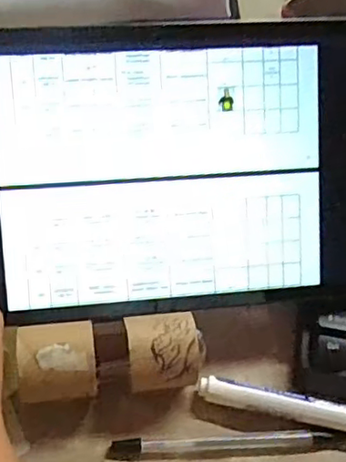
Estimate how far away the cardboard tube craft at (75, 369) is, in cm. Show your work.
Edge pixels: (15, 365), (205, 347)
Physical span ≈ 11.1 cm
Span in pixels = sqrt((205 - 15)^2 + (365 - 347)^2) = 191 px
Focal length ≈ 600 px
Depth = focal length * physical span / span in pixels = 600 * 11.1 / 191 = 34.9 cm
